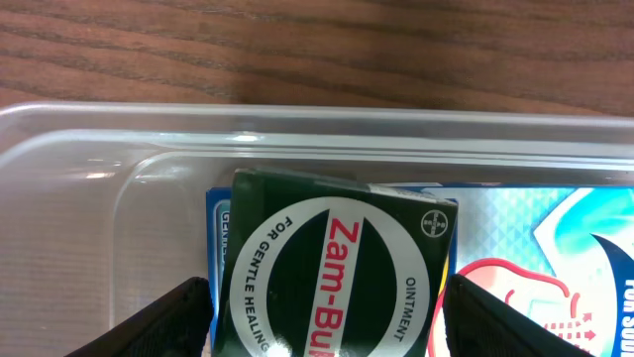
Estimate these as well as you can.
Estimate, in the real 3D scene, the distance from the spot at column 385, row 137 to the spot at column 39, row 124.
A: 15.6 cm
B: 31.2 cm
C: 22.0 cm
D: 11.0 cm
A: 15.6 cm

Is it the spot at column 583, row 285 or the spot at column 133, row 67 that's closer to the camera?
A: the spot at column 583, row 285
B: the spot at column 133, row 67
A: the spot at column 583, row 285

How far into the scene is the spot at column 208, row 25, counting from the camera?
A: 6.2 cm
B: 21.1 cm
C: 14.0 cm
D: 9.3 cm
C: 14.0 cm

